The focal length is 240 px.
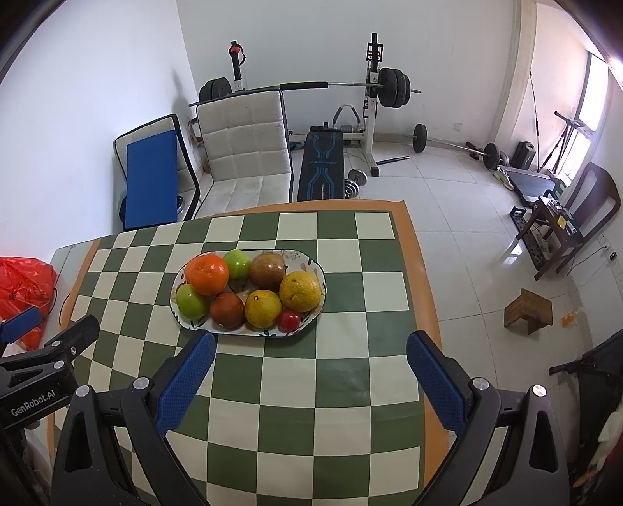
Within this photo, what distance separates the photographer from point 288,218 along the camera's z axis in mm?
499

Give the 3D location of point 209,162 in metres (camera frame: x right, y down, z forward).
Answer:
(-0.483, -0.493, 1.014)

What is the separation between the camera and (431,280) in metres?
1.199

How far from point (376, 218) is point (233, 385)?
0.414 meters

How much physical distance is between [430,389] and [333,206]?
46.5 cm

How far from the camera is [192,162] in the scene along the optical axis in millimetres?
1732

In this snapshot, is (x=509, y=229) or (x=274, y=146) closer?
(x=274, y=146)

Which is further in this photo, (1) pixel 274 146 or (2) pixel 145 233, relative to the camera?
(1) pixel 274 146

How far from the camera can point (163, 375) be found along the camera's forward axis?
7.2 cm

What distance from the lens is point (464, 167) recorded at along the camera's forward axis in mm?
1847

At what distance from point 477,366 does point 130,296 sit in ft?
4.569

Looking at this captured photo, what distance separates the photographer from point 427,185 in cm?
166.4

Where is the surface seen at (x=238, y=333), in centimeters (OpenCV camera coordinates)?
(-10.6, 10.3, 33.5)

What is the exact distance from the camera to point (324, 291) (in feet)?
1.206

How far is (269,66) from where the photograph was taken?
1421mm

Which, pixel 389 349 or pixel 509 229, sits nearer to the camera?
pixel 389 349

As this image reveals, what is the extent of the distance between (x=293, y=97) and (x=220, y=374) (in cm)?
209.5
